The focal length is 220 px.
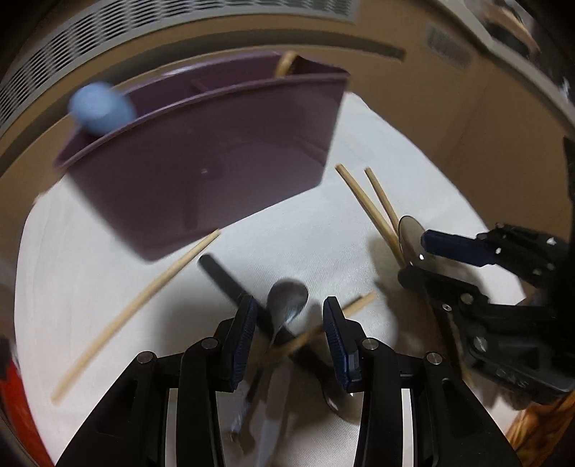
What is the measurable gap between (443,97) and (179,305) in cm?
73.3

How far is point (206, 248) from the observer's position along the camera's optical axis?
153 millimetres

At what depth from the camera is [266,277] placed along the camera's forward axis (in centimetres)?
14.6

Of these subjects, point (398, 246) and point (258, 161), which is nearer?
point (258, 161)

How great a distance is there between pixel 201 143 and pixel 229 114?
0.020 metres

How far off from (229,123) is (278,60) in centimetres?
9.9

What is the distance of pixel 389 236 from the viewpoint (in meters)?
0.169

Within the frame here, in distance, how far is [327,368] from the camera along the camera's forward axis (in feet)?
0.385

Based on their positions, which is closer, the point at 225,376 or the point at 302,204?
the point at 225,376

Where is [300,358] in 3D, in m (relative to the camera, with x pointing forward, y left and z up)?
(0.120, -0.008, -0.070)

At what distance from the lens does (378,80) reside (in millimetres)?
313

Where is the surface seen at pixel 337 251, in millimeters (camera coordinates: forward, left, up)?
(160, -36, -7)

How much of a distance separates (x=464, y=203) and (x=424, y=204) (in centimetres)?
7.6

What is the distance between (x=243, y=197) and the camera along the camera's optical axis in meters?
0.146

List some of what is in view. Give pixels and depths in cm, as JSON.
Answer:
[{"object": "black utensil", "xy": [230, 278], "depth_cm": 14.3}, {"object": "caddy", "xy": [201, 172], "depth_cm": 11.0}, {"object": "metal spoon", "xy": [288, 300], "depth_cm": 13.7}, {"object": "chopstick", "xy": [354, 305], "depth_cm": 13.9}]

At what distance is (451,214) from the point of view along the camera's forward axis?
0.192m

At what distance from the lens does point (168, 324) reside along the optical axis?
122mm

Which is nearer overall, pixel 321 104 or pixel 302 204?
pixel 321 104
